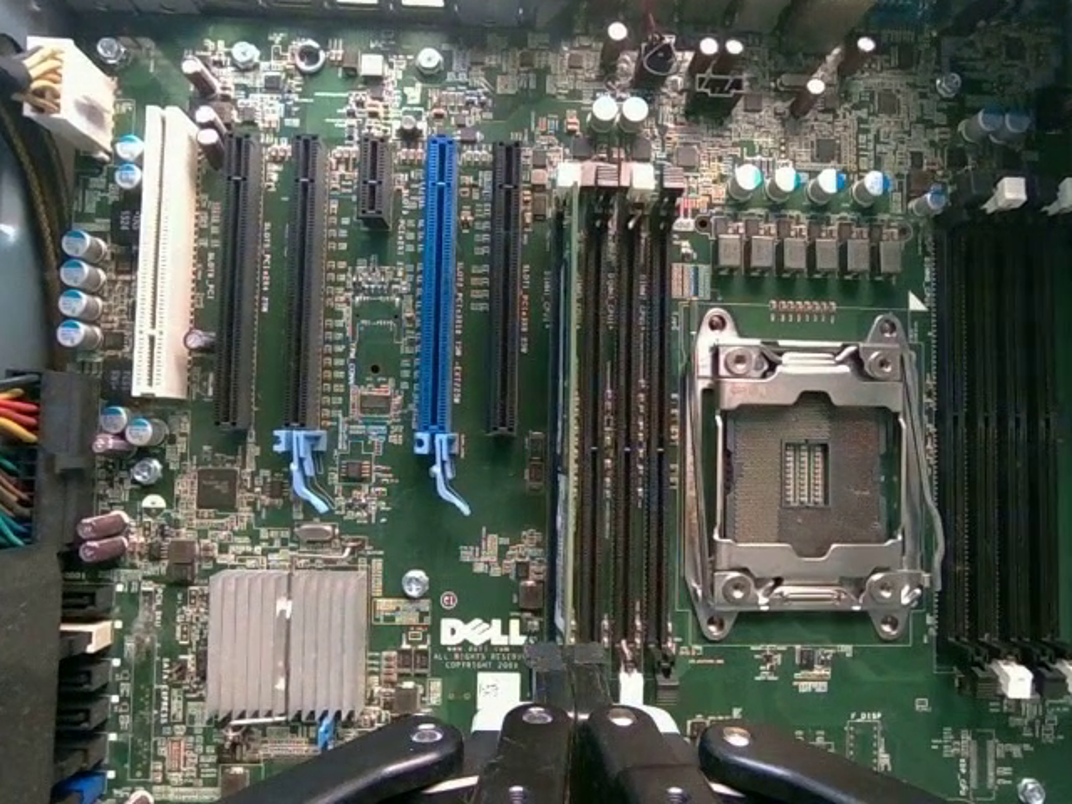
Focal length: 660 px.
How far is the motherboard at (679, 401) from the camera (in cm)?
20.9
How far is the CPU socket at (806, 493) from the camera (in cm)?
20.7
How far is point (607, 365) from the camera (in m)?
0.207
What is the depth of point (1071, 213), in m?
0.205
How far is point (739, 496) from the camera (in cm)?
20.6
